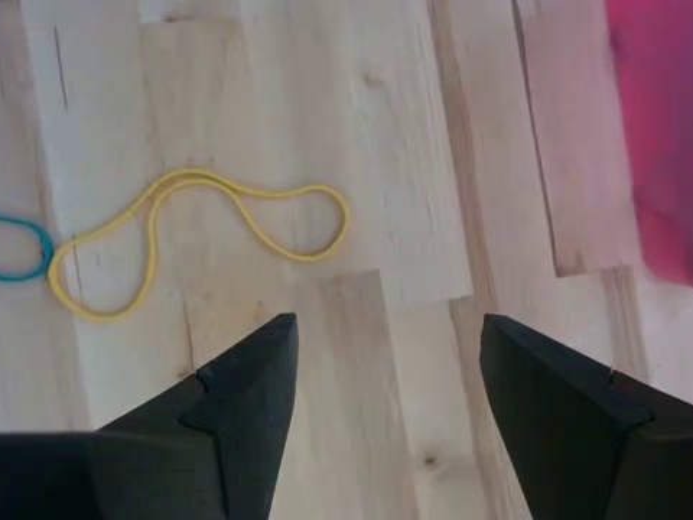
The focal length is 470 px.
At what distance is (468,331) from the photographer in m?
0.227

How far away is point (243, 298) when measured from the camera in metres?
0.212

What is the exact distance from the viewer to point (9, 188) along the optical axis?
0.200 m

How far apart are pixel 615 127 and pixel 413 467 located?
7.85 inches

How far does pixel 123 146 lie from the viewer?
0.677ft

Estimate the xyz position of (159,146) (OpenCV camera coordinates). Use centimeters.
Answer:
(-8.3, -5.0, 20.8)

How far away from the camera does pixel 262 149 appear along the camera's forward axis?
214mm

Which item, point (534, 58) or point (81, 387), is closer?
point (81, 387)

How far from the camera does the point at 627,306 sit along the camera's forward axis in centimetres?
23.9

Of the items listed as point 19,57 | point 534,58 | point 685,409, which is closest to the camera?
point 685,409

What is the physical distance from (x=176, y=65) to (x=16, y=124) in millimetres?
72

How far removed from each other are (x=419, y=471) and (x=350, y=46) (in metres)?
0.204

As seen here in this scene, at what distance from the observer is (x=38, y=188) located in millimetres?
201

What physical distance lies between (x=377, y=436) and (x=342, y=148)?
13.6 cm

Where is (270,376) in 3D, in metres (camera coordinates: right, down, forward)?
(-0.013, 0.020, 0.080)

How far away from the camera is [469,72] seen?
0.749 ft

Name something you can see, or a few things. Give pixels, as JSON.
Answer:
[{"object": "yellow rubber band", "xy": [191, 176]}]

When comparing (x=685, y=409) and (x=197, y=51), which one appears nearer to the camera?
(x=685, y=409)
